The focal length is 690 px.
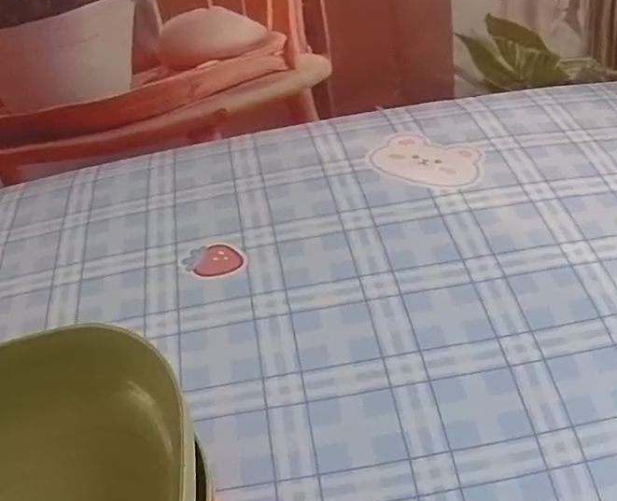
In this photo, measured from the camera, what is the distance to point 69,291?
0.343 metres

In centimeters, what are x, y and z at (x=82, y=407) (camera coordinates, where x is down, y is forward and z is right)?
(5.0, 21.4, -7.3)

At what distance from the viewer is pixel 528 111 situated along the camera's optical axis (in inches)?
17.28

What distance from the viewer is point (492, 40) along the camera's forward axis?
59.9cm

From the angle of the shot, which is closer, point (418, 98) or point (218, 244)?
point (218, 244)

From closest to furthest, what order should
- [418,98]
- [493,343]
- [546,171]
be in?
[493,343]
[546,171]
[418,98]

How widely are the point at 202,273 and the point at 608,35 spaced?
48.8cm

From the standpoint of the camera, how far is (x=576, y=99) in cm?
45.1

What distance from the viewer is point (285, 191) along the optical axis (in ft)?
1.274

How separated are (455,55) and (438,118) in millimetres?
197

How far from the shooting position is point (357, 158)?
40.8 centimetres

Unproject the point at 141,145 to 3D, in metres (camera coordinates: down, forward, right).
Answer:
(-0.094, 0.592, -0.141)

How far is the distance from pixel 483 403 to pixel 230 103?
398 mm

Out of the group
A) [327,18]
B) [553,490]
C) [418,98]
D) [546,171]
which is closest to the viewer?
[553,490]

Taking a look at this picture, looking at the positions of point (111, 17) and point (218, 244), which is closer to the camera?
point (218, 244)

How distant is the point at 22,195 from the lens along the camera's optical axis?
16.90 inches

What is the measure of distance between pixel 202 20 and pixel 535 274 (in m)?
0.353

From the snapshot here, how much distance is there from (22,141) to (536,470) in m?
0.502

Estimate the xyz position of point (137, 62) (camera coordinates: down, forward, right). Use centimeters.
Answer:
(-15.9, 55.1, -13.3)

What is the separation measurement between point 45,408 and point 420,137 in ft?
0.937

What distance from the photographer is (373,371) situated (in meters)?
0.286

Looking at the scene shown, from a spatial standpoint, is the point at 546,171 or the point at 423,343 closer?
the point at 423,343

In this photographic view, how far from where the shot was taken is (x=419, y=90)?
62.6 centimetres
